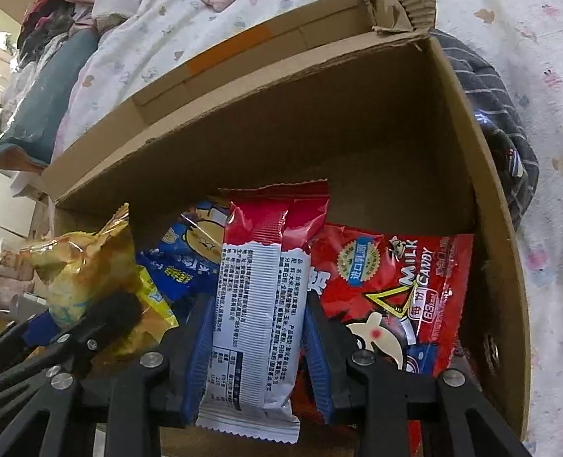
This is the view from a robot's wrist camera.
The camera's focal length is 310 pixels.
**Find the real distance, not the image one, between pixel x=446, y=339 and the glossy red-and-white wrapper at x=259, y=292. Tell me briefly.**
Around 85 mm.

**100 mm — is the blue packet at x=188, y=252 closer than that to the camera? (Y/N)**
N

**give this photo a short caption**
snack packets in a cardboard box

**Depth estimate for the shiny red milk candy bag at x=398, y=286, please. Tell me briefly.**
Maybe 137 mm.

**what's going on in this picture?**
a black gripper is reaching into an open cardboard box of colorful snack packets, with a red and white packet between its fingers.

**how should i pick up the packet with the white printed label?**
grip it gently by its sides so you don't crush what's inside or tear the wrapper.

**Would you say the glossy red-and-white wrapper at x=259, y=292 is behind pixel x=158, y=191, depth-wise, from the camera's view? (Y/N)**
N

